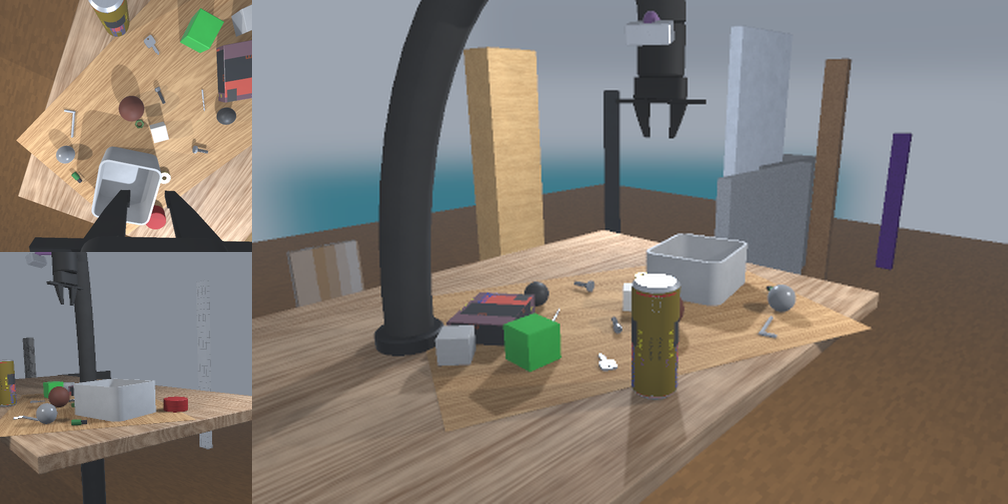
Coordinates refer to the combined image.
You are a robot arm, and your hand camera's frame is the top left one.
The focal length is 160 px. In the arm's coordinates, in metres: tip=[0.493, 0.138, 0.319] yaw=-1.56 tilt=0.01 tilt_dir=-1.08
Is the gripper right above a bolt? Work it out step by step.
Bolt: at (160, 95)
Where the gripper would land: (140, 118)
Error right in the picture ≈ 0.045 m
Error up in the picture ≈ 0.058 m
Picture right, in the arm's axes = (cos(yaw), sin(yaw)) = (cos(-1.56), sin(-1.56)) = (0.011, -1.000)
Picture up, in the arm's axes = (-sin(yaw), cos(yaw)) = (1.000, 0.011)
Move = error right · picture right + error up · picture up = 0.045 · (0.011, -1.000) + 0.058 · (1.000, 0.011) = (0.058, -0.044) m
Goal = tip + move = (0.493, 0.138) + (0.058, -0.044) = (0.551, 0.094) m
Length of the move = √(0.058² + (-0.044)²) = 0.073 m
Lined up (within 0.02 m)? 0.073 ≥ 0.02, so no
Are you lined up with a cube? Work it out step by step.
Cube: at (159, 132)
Where the gripper would land: (140, 118)
Error right in the picture ≈ 0.043 m
Error up in the picture ≈ -0.021 m
Picture right, in the arm's axes = (cos(yaw), sin(yaw)) = (cos(-1.56), sin(-1.56)) = (0.011, -1.000)
Picture up, in the arm's axes = (-sin(yaw), cos(yaw)) = (1.000, 0.011)
Move = error right · picture right + error up · picture up = 0.043 · (0.011, -1.000) + (-0.021) · (1.000, 0.011) = (-0.021, -0.043) m
Goal = tip + move = (0.493, 0.138) + (-0.021, -0.043) = (0.472, 0.095) m
Length of the move = √((-0.021)² + (-0.043)²) = 0.048 m
Lined up (within 0.02 m)? 0.048 ≥ 0.02, so no
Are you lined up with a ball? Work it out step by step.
Ball: at (131, 108)
Where the gripper would land: (140, 118)
Error right in the picture ≈ -0.020 m
Error up in the picture ≈ 0.034 m
Picture right, in the arm's axes = (cos(yaw), sin(yaw)) = (cos(-1.56), sin(-1.56)) = (0.011, -1.000)
Picture up, in the arm's axes = (-sin(yaw), cos(yaw)) = (1.000, 0.011)
Move = error right · picture right + error up · picture up = -0.020 · (0.011, -1.000) + 0.034 · (1.000, 0.011) = (0.034, 0.020) m
Goal = tip + move = (0.493, 0.138) + (0.034, 0.020) = (0.527, 0.158) m
Length of the move = √(0.034² + 0.020²) = 0.039 m
Lined up (within 0.02 m)? 0.039 ≥ 0.02, so no
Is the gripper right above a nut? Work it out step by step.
Nut: at (140, 126)
Where the gripper would land: (140, 118)
Error right in the picture ≈ 0.002 m
Error up in the picture ≈ -0.017 m
Picture right, in the arm's axes = (cos(yaw), sin(yaw)) = (cos(-1.56), sin(-1.56)) = (0.011, -1.000)
Picture up, in the arm's axes = (-sin(yaw), cos(yaw)) = (1.000, 0.011)
Move = error right · picture right + error up · picture up = 0.002 · (0.011, -1.000) + (-0.017) · (1.000, 0.011) = (-0.017, -0.002) m
Goal = tip + move = (0.493, 0.138) + (-0.017, -0.002) = (0.476, 0.136) m
Length of the move = √((-0.017)² + (-0.002)²) = 0.017 m
Lined up (within 0.02 m)? 0.017 < 0.02, so yes
